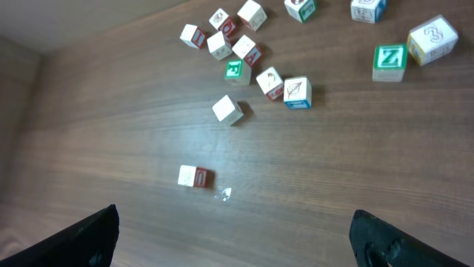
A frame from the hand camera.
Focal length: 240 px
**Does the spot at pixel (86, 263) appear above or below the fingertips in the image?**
Below.

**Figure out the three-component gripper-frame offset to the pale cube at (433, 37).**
Right by 0.207m, then up by 0.059m, then forward by 0.198m.

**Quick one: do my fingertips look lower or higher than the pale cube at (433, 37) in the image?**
Lower.

